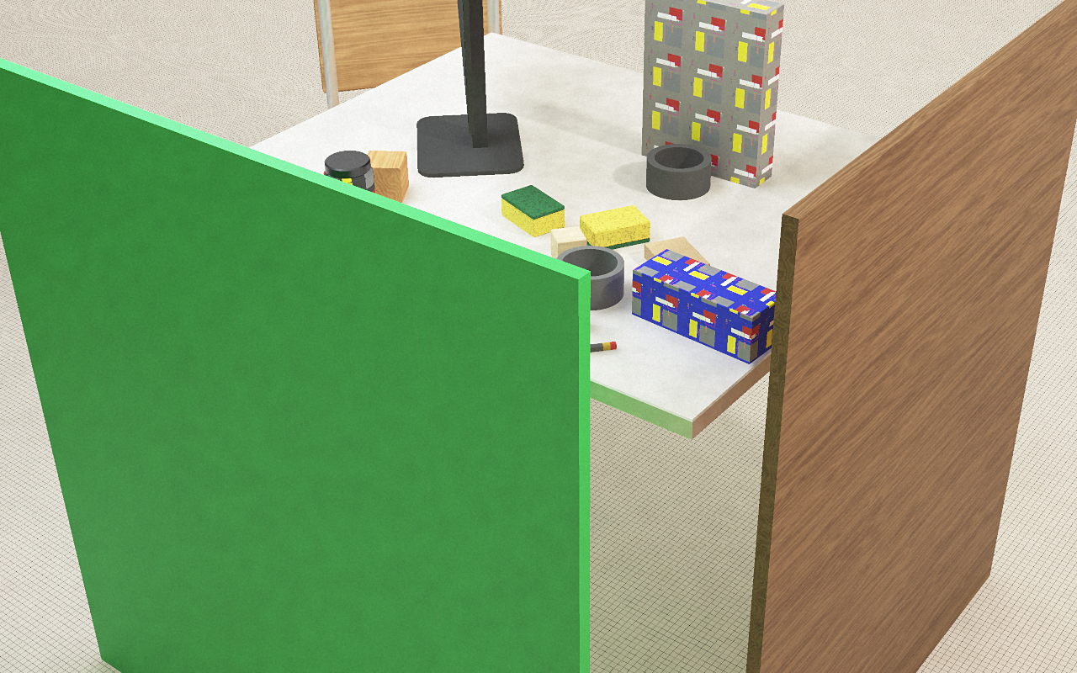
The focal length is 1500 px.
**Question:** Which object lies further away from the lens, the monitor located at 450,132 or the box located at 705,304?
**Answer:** the monitor

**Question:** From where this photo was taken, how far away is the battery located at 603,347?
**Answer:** 6.4 ft

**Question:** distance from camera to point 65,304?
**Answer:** 7.0 ft

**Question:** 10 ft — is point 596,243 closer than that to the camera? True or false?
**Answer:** true

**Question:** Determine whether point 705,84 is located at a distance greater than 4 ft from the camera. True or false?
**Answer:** true

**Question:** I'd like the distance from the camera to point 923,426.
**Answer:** 7.0 ft

